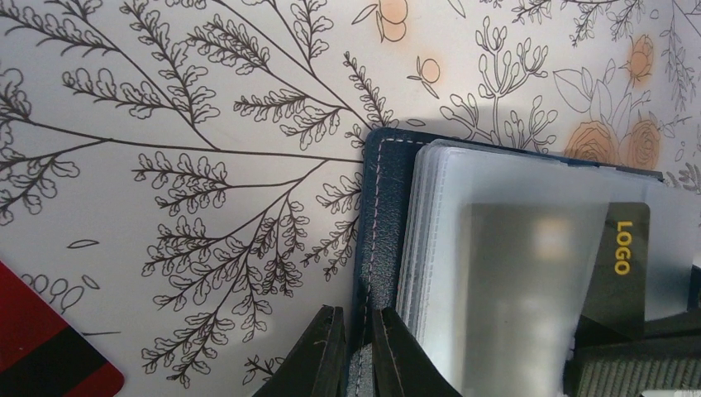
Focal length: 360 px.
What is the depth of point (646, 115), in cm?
16.0
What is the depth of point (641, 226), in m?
0.103
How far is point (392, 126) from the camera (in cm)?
10.0
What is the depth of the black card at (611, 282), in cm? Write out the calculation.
Physical size ≈ 4.1 cm
Opposite edges: (609, 342), (616, 203)
Apparent size = √((616 - 609)² + (342 - 203)²) = 139 px
Depth = focal length × physical size / apparent size = 360 × 4.1 / 139 = 10.6 cm
